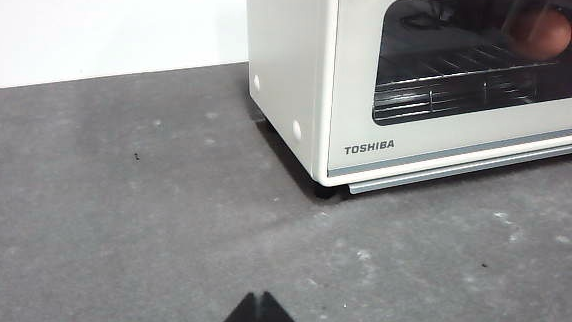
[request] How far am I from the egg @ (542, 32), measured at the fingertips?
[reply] Approx. 13.3 inches
